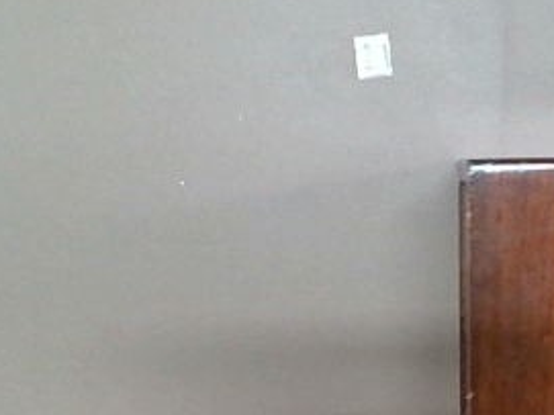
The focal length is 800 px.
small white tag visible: Yes
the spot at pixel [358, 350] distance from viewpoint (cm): 59
